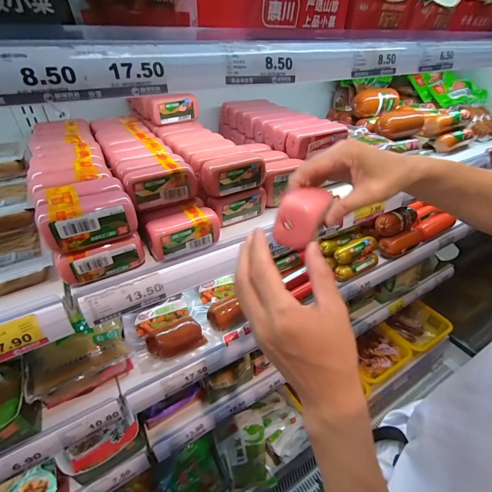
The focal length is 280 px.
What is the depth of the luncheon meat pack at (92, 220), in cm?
34.0
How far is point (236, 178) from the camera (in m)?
0.423
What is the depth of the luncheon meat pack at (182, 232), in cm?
39.8
